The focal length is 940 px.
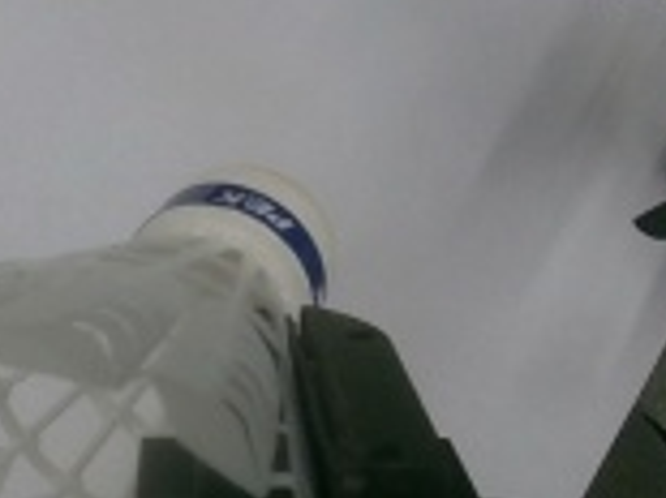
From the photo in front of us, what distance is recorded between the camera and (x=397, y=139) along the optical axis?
0.42 meters

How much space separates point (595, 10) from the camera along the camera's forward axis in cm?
48.0

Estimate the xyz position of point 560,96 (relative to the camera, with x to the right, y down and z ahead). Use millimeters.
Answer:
(102, -69, 459)

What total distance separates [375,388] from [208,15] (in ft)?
1.07

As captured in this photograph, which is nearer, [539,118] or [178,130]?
[178,130]

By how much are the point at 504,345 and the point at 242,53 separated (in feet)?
0.55

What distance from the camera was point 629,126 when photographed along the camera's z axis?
0.47 m

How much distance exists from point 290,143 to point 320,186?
0.02 metres

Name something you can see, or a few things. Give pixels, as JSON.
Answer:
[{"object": "shuttlecock", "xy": [15, 375]}]

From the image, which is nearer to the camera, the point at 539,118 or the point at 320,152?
the point at 320,152

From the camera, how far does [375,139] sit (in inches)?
16.35

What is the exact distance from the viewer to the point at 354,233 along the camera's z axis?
0.40 metres

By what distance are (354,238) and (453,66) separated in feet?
0.32

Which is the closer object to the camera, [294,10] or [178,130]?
[178,130]

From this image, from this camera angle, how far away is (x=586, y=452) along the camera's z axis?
1.362ft

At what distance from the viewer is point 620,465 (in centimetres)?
54.0

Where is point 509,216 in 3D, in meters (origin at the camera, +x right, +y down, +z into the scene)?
(0.075, -0.013, 0.431)

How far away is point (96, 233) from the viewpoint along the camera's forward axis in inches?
13.96
